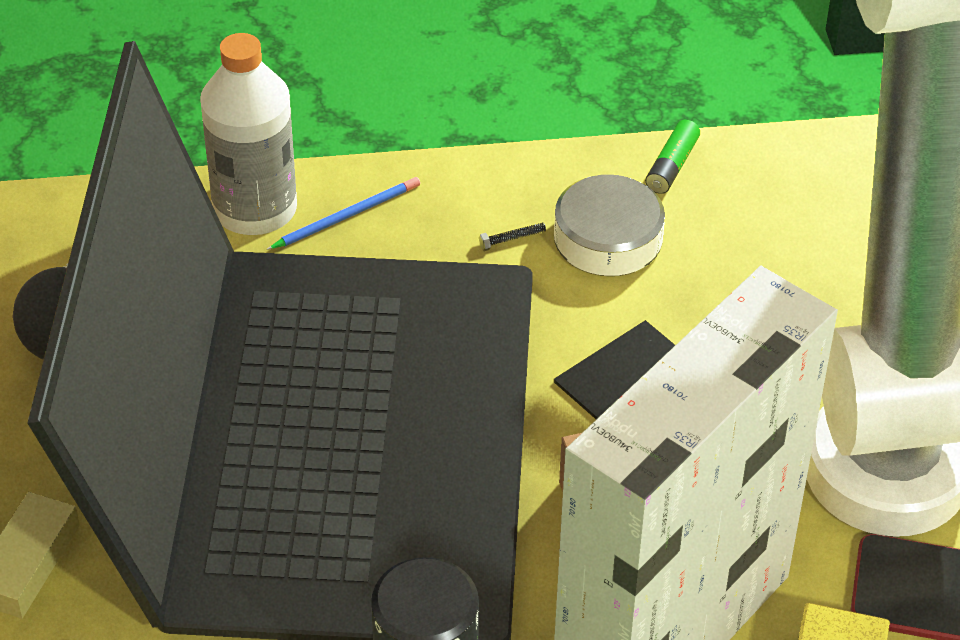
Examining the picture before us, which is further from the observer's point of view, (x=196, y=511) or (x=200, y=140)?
(x=200, y=140)

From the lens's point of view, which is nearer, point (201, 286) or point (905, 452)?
point (905, 452)

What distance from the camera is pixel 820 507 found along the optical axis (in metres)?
1.582

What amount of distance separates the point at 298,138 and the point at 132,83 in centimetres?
122.3

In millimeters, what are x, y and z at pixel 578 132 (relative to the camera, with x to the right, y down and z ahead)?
(123, -234, 2799)

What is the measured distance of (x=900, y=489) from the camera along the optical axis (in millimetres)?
1549

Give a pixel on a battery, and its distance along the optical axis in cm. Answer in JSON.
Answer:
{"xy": [673, 156], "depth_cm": 179.5}

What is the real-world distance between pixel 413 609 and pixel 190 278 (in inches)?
14.62

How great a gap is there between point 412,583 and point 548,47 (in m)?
1.613

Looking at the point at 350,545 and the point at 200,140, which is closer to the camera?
the point at 350,545

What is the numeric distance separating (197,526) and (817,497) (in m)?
0.434

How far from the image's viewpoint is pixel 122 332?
1.489 meters

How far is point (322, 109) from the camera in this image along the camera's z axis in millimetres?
2824

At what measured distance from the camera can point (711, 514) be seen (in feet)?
4.414

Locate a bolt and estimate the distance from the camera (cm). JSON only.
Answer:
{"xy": [510, 235], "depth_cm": 175.0}

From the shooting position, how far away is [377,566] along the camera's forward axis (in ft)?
5.017

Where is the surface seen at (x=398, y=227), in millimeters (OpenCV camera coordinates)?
(-64, -73, 1766)

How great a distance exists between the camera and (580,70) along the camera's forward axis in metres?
2.878

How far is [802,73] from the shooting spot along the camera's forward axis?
2.878 meters
